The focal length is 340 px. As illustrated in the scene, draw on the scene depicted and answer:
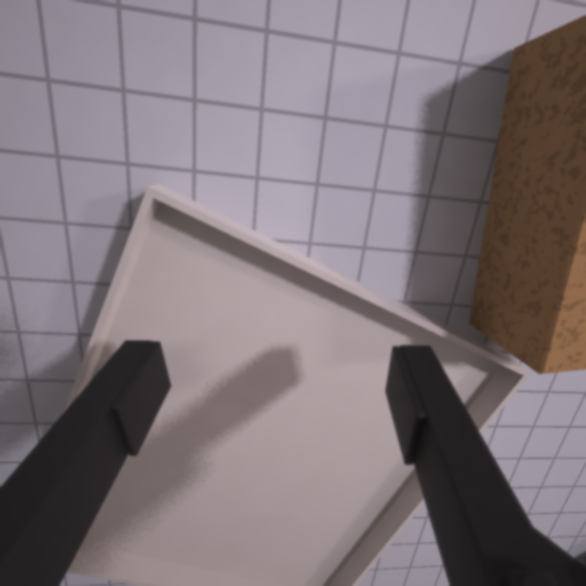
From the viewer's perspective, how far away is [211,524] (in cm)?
18.4

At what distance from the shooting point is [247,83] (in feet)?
0.381

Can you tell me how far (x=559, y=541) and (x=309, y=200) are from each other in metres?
0.288

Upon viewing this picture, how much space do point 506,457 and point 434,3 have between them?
0.224 meters

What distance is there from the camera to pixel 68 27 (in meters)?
0.106

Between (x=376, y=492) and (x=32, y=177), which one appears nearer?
(x=32, y=177)

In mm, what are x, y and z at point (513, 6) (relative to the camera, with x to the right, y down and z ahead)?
(77, -100, 117)

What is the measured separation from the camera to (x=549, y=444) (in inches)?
7.68

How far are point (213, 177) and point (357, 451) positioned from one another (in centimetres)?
15.1

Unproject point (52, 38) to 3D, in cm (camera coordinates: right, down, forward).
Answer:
(-7.6, -8.1, 10.6)

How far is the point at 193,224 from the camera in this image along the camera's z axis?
12.8cm

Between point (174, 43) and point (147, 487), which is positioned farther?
point (147, 487)

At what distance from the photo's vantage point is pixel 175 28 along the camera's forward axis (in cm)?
10.9

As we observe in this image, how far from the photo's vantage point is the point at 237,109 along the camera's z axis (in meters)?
0.119

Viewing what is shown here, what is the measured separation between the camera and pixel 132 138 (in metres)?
0.118

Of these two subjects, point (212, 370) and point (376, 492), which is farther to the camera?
point (376, 492)

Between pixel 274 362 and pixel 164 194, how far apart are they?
8.4 cm

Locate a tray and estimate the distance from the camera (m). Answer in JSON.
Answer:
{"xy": [262, 409], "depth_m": 0.161}
